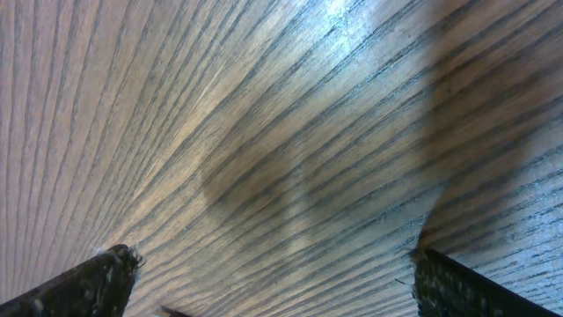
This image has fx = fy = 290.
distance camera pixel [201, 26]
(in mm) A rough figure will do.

97 millimeters.

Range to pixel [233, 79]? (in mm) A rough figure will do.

100 millimeters.

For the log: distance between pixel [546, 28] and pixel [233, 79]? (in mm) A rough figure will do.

85 millimeters.

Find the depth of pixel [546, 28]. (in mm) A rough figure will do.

65 millimeters.

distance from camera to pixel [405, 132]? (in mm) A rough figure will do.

86 millimeters.

